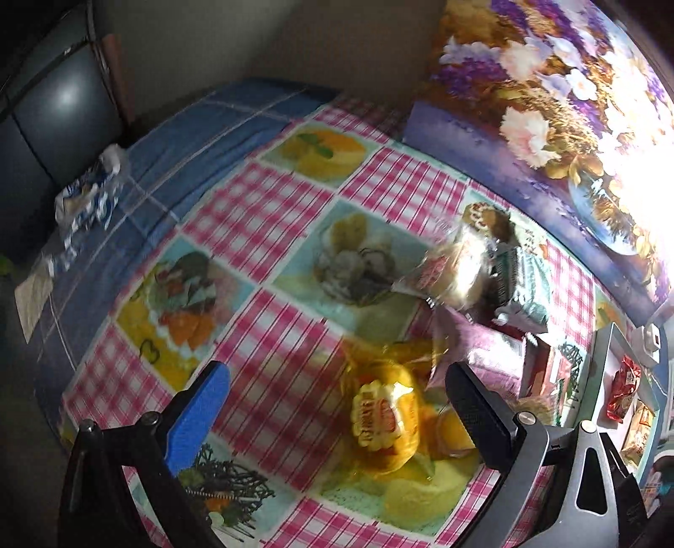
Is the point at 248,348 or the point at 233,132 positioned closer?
the point at 248,348

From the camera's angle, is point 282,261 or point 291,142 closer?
point 282,261

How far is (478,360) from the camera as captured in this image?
0.519ft

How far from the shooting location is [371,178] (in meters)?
0.280

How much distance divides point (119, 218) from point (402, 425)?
39.4 cm

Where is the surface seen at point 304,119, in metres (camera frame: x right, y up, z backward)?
(-0.048, 0.262, -0.335)

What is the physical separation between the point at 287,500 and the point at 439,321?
183 mm

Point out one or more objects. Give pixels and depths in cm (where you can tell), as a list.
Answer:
- clear packet (446, 269)
- yellow packet (384, 421): 13.4 cm
- crumpled blue-and-white wrapper (90, 198)

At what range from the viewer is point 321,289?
0.221 metres

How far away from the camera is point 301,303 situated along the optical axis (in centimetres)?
21.5

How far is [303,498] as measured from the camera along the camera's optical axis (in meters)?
0.149

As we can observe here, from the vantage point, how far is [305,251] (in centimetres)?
23.6

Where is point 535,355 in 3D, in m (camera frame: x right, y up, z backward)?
(0.201, -0.066, -0.197)

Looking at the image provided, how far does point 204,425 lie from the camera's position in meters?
0.078

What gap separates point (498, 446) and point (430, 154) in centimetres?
35.1

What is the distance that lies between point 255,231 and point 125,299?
0.532 feet

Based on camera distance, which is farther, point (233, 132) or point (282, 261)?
point (233, 132)

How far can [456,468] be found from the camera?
0.159 metres
